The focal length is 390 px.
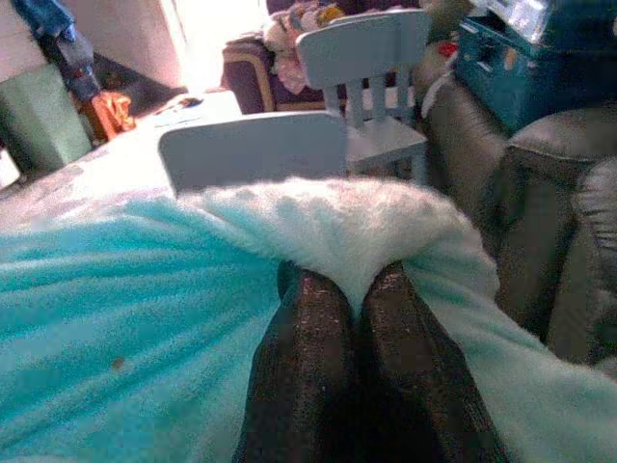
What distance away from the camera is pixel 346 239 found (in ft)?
0.268

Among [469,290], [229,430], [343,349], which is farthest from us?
[469,290]

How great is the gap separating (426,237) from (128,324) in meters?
0.075

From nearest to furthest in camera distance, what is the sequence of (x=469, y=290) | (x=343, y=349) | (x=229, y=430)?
(x=343, y=349)
(x=229, y=430)
(x=469, y=290)

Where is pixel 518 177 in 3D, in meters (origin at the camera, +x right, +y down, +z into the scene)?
(0.409, -0.099, 0.769)

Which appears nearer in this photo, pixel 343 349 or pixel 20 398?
pixel 343 349

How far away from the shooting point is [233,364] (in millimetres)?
93

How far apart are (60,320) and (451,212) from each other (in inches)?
4.13

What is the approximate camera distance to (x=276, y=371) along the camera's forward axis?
0.061 metres

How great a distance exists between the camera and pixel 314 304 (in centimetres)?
6.9

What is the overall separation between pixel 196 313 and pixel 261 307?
0.054ft

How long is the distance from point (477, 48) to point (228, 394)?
120.8 centimetres

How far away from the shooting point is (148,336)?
0.311ft

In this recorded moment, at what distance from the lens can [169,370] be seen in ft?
0.295

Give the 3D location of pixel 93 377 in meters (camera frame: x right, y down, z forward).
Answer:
(-0.048, 0.033, 0.087)

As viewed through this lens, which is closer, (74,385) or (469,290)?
(74,385)

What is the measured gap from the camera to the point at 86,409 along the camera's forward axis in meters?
0.084

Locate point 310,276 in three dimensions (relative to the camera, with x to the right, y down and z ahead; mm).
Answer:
(0, 9, 77)

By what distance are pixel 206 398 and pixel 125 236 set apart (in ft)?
0.157

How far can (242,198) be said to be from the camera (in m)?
0.104

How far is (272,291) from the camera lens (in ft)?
0.341

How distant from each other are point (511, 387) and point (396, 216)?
46mm

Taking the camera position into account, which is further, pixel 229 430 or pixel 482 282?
pixel 482 282
